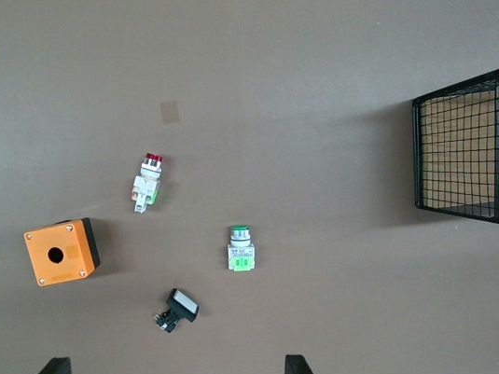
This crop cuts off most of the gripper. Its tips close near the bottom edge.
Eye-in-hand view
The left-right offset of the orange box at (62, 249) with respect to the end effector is 18 cm to the left.
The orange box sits 48 cm from the camera.
